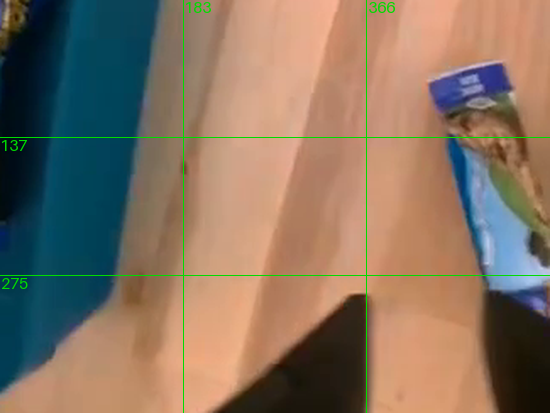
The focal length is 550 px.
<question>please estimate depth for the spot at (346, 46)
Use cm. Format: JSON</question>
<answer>{"result_cm": 22.0}</answer>
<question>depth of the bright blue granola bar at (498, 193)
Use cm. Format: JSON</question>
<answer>{"result_cm": 18.3}</answer>
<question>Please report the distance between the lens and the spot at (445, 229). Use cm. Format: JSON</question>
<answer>{"result_cm": 21.5}</answer>
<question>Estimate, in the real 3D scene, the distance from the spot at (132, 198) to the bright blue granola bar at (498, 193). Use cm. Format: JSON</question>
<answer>{"result_cm": 15.2}</answer>
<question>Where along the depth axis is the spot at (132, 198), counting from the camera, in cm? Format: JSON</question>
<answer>{"result_cm": 24.8}</answer>
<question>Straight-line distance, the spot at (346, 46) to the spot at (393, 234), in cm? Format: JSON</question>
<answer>{"result_cm": 7.8}</answer>
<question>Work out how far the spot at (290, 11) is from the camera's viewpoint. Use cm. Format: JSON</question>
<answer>{"result_cm": 22.4}</answer>
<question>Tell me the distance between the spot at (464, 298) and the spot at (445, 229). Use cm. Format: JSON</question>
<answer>{"result_cm": 3.0}</answer>
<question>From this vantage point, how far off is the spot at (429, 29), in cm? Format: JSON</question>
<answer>{"result_cm": 21.1}</answer>
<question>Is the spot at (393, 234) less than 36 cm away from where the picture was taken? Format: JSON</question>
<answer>{"result": true}</answer>
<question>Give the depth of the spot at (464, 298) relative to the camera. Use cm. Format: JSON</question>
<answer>{"result_cm": 21.6}</answer>
